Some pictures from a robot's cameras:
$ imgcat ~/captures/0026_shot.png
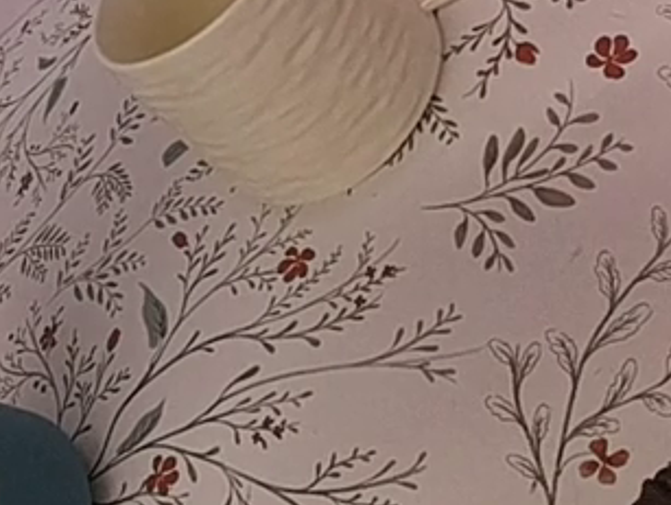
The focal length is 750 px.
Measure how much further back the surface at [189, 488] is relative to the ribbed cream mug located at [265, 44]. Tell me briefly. I'd say 4.2 cm.
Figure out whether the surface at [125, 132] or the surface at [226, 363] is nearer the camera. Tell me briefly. The surface at [226, 363], I think.
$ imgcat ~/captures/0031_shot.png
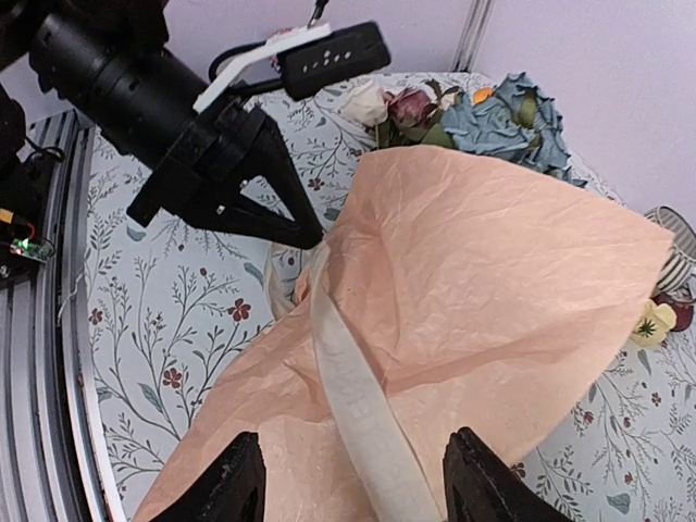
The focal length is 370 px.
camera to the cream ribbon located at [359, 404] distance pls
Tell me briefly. It's about 14.5 cm away.
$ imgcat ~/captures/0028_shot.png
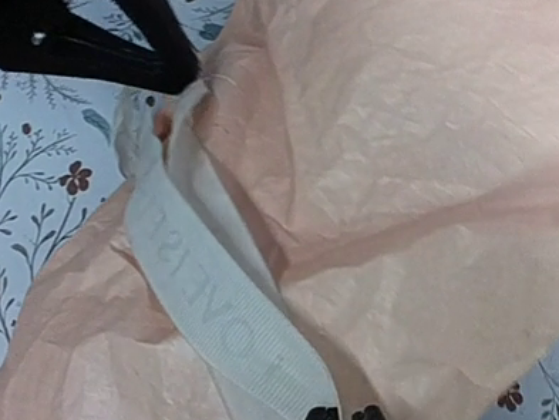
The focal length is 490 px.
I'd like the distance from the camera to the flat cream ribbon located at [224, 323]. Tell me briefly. Maybe 11.1 cm.
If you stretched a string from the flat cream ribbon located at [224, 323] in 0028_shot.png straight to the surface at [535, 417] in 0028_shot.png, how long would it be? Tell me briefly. Close to 19.3 cm.
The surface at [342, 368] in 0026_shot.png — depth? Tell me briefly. I'd say 23.4 cm.
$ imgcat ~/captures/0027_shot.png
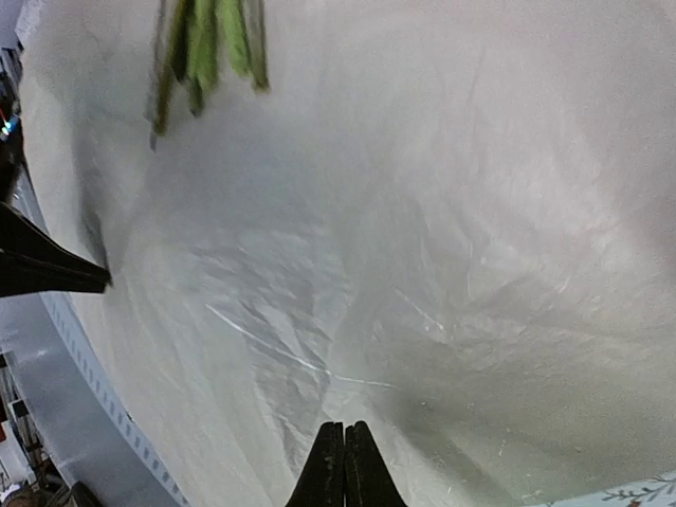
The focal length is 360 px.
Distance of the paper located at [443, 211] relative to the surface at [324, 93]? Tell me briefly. Around 5.4 cm, point to point.
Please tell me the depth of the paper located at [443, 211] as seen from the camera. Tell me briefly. Roughly 8.5 cm.
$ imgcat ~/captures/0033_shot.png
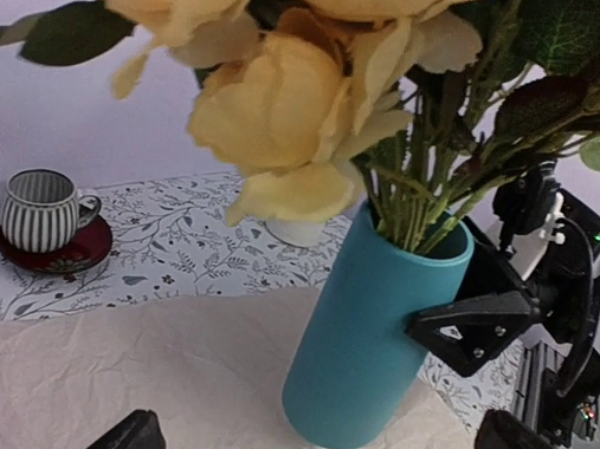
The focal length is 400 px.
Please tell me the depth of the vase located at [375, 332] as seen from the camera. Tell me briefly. I'd say 22.7 cm.
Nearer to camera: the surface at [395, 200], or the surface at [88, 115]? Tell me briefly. the surface at [395, 200]
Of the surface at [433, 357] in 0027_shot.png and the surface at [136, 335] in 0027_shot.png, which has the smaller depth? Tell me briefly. The surface at [433, 357] in 0027_shot.png, I think.
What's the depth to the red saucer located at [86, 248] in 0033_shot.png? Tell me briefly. That's 45.5 cm.
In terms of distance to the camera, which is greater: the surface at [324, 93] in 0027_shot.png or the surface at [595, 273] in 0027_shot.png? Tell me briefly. I'd go with the surface at [324, 93] in 0027_shot.png.
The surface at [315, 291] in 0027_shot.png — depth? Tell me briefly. Maybe 11.5 cm.
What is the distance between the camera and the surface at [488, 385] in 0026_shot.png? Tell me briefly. Roughly 20.4 cm.
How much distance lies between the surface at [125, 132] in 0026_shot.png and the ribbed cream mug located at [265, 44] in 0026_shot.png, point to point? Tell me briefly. Roughly 17.5 cm.
